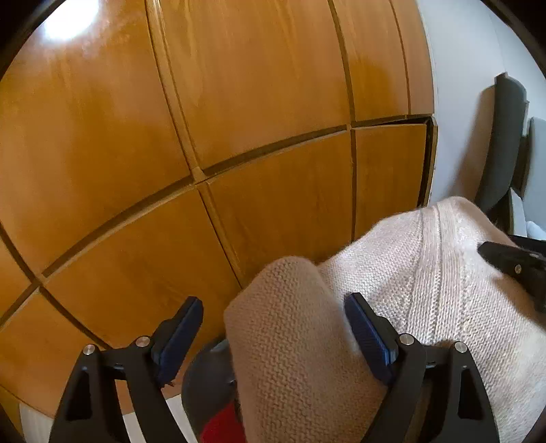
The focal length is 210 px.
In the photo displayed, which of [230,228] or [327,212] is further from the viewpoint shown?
[327,212]

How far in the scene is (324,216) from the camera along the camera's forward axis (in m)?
0.470

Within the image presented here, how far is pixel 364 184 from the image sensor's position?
0.491m

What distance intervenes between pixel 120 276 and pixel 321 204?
42.7cm

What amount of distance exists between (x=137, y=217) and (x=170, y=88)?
7.56 inches

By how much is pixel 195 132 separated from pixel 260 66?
0.477ft

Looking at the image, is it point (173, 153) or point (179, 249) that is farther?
point (179, 249)

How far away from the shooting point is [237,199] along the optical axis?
1.121 ft

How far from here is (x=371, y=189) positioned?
51.2 cm

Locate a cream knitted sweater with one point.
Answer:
(427, 279)

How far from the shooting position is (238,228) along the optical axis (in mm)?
370

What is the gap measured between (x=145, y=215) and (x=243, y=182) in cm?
16.4

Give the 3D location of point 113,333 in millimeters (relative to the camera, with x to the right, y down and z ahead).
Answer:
(-336, 203, 316)

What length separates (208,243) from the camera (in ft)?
1.165

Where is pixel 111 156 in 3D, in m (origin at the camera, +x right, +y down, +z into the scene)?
(-0.218, -0.110, 0.206)

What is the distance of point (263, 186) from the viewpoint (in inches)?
13.99

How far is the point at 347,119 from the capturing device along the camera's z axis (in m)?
0.370

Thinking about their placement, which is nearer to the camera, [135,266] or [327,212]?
[135,266]
